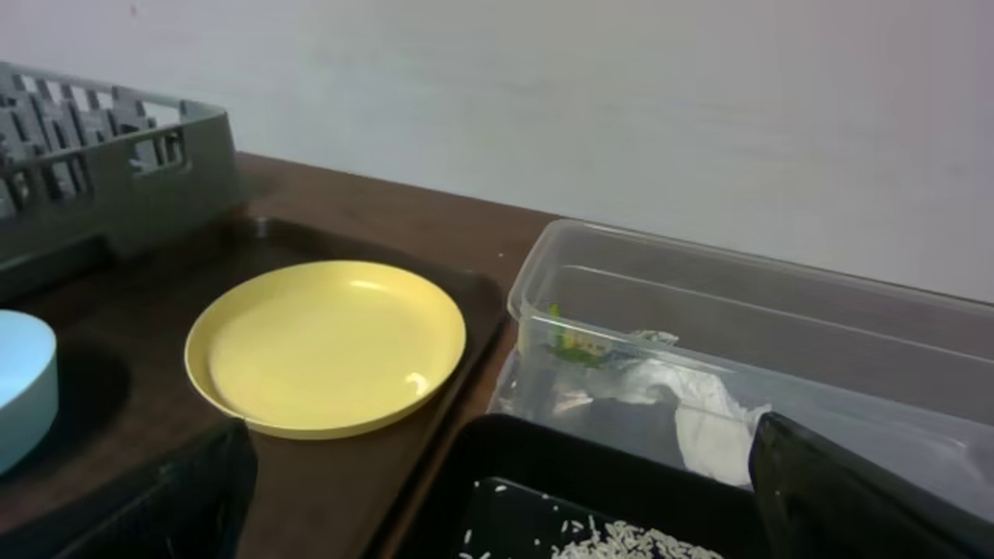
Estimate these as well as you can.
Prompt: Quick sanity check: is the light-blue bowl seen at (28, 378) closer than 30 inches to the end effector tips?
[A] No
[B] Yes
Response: B

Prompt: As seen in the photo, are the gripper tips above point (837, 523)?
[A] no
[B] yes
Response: B

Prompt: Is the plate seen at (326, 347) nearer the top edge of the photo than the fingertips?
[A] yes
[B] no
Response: A

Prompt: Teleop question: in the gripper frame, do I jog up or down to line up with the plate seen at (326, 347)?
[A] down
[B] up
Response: A

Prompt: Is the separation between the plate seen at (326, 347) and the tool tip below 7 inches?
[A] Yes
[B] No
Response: B

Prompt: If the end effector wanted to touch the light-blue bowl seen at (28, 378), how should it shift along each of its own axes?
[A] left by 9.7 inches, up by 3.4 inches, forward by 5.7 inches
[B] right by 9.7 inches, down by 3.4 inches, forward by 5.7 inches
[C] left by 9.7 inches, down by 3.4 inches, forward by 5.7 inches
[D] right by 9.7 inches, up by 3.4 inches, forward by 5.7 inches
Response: C

